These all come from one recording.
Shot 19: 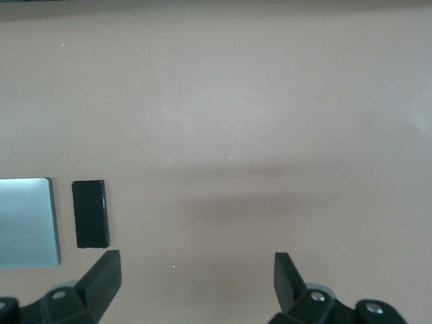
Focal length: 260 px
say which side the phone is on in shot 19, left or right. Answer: left
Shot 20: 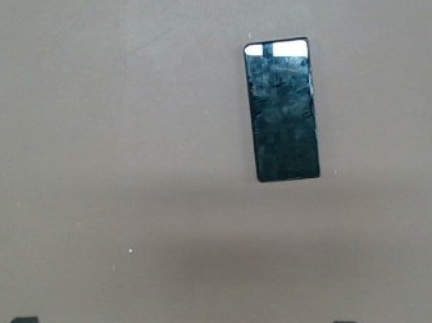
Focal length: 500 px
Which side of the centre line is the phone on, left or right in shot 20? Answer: right
